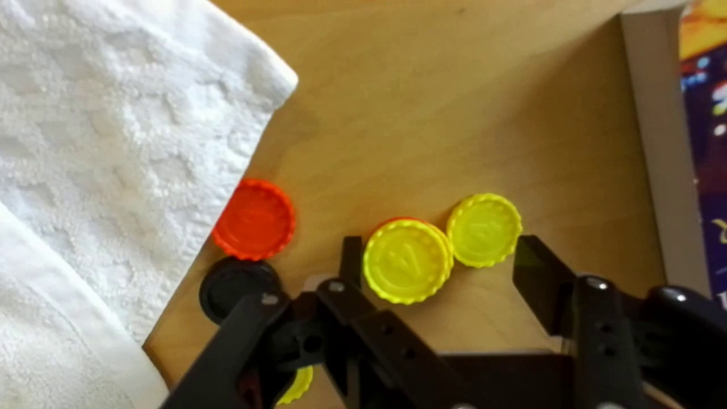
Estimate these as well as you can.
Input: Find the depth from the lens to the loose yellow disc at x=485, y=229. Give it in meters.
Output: 0.172 meters
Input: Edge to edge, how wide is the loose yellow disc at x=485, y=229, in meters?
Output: 0.031 meters
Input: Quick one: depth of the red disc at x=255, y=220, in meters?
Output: 0.157 meters
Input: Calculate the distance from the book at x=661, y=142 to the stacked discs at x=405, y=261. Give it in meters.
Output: 0.108 meters
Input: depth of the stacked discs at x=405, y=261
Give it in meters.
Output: 0.166 meters
